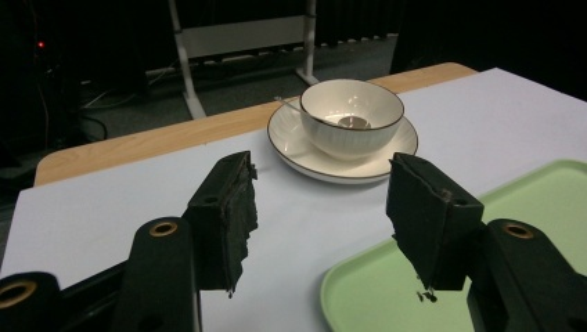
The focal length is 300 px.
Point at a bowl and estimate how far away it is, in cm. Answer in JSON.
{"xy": [337, 100], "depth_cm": 38.1}
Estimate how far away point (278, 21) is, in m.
1.701
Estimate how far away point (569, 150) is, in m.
0.402
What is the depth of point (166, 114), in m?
1.651
